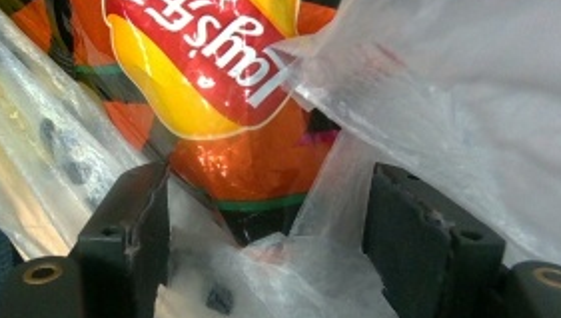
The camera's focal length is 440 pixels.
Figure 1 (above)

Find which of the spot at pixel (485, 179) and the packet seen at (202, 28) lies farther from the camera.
spot at pixel (485, 179)
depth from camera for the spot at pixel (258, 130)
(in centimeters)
12.1
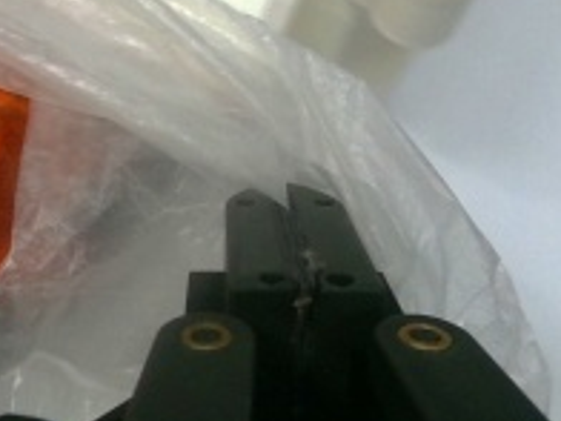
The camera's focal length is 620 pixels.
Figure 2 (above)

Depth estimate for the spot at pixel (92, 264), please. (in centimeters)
15.2
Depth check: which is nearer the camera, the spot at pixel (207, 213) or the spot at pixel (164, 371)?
spot at pixel (164, 371)
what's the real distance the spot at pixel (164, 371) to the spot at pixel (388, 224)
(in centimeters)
8.5
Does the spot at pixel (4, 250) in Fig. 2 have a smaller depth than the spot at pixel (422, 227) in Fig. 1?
nope
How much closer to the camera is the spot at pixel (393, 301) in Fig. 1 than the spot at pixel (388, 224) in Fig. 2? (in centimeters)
4.6
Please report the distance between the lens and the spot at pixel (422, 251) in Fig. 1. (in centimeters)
8.6
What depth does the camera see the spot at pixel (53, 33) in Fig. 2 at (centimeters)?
11.5
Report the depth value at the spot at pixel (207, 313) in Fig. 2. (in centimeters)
7.7
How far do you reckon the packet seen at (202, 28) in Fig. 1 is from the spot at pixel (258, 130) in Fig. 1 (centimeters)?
3.1
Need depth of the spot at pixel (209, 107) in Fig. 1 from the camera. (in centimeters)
11.7
